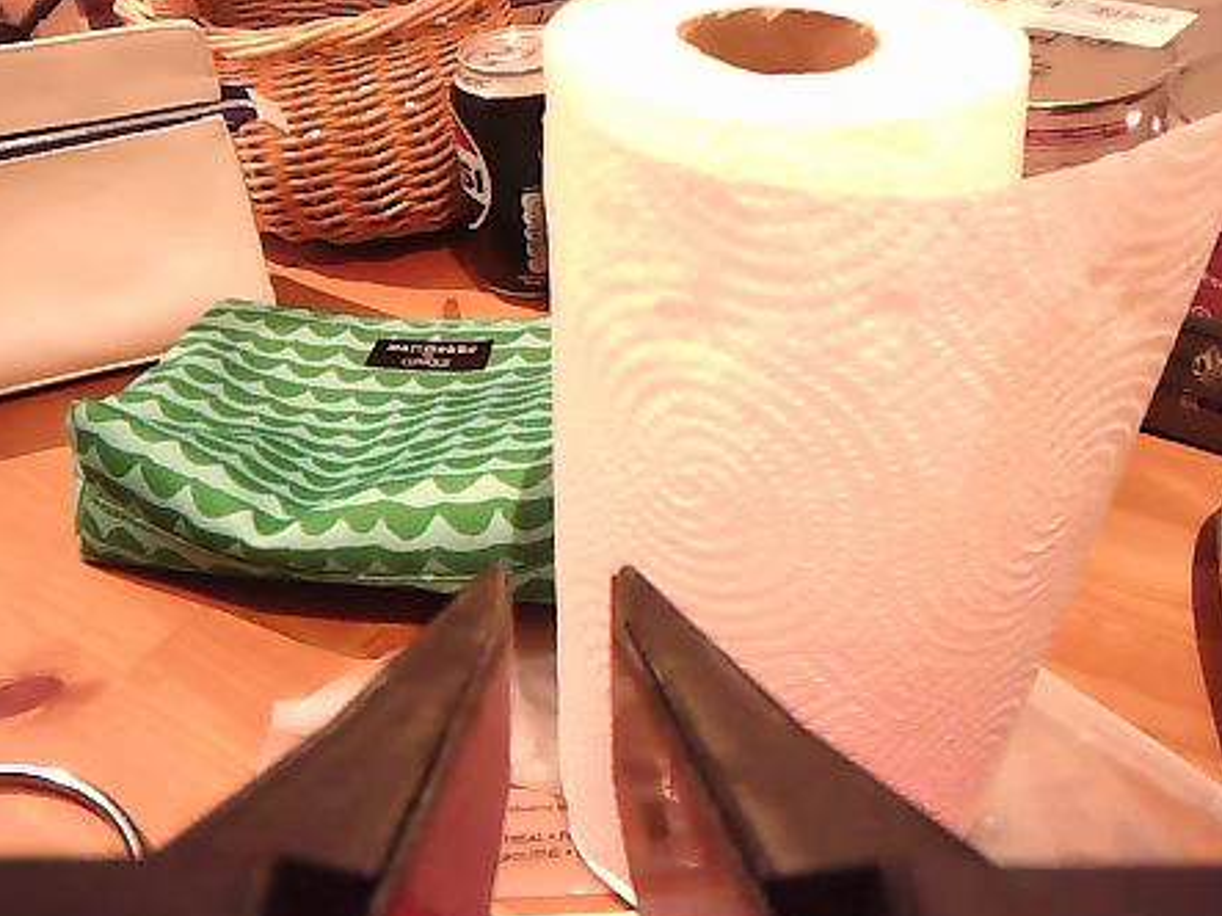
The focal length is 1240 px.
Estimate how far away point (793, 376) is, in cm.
21.0
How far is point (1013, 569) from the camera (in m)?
0.241
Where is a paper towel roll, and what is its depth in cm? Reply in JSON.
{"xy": [856, 360], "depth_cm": 20.5}
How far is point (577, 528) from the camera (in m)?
0.277
